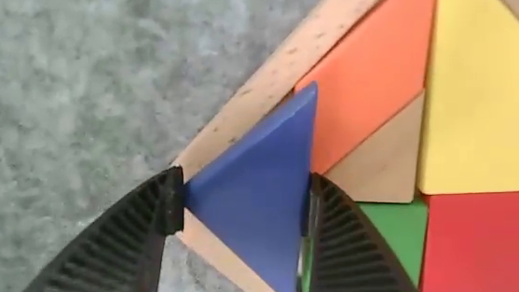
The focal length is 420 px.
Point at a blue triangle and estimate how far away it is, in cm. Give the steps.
Pixel: (249, 196)
Opposite edges: (191, 179), (306, 193)
Size in the image = sqrt((306 - 191)^2 + (193 - 179)^2) = 116 px
Actual size ≈ 3.3 cm
Distance = focal length * actual size / size in the image = 420 * 3.3 / 116 = 11.9 cm
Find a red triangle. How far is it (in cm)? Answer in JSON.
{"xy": [470, 276], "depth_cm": 13.2}
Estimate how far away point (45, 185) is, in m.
0.141
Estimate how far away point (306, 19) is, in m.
0.122
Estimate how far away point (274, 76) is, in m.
0.122
